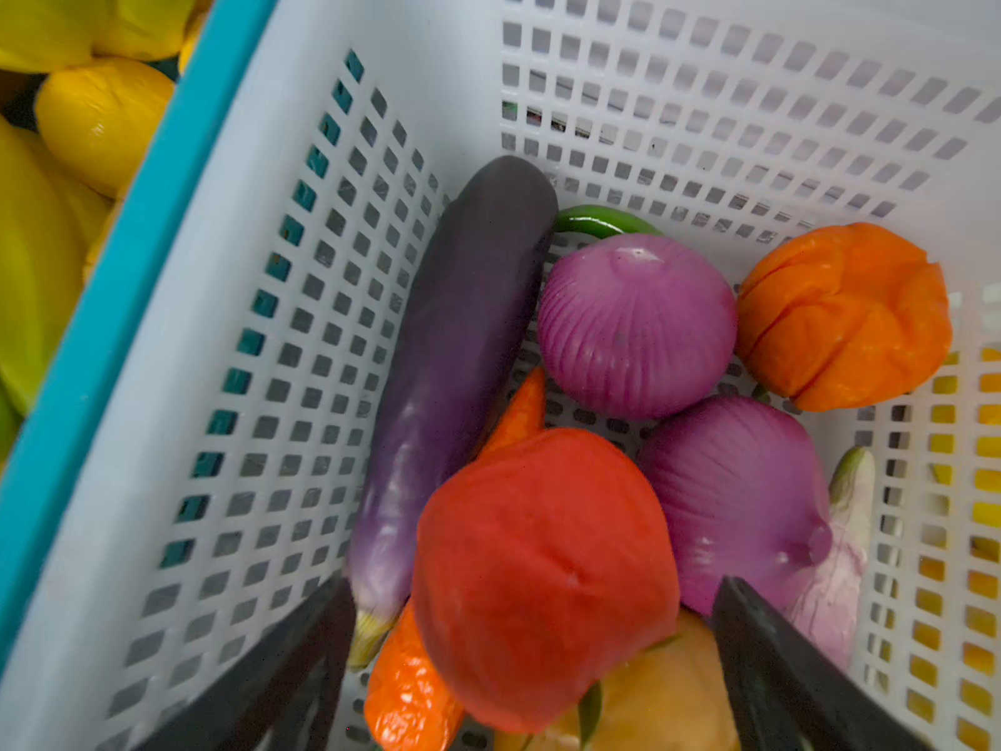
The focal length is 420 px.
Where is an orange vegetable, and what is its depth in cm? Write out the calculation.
Position in the image: (844, 318)
Opposite edges: (827, 227), (854, 408)
Size in the image = sqrt((854 - 827)^2 + (408 - 227)^2) = 183 px
Actual size ≈ 6.4 cm
Distance from the camera = focal length * actual size / size in the image = 420 * 6.4 / 183 = 14.7 cm
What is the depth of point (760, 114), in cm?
15.2
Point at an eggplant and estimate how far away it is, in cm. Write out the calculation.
Position in the image: (464, 363)
Opposite edges: (390, 364), (497, 404)
Size in the image = sqrt((497 - 390)^2 + (404 - 364)^2) = 114 px
Actual size ≈ 4.3 cm
Distance from the camera = focal length * actual size / size in the image = 420 * 4.3 / 114 = 15.8 cm
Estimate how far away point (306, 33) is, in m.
0.116
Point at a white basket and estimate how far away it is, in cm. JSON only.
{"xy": [250, 326], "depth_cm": 11.1}
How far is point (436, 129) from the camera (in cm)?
16.3
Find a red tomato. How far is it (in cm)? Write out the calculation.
Position in the image: (542, 571)
Opposite edges: (428, 656), (651, 487)
Size in the image = sqrt((651 - 428)^2 + (656 - 487)^2) = 280 px
Actual size ≈ 7.0 cm
Distance from the camera = focal length * actual size / size in the image = 420 * 7.0 / 280 = 10.5 cm
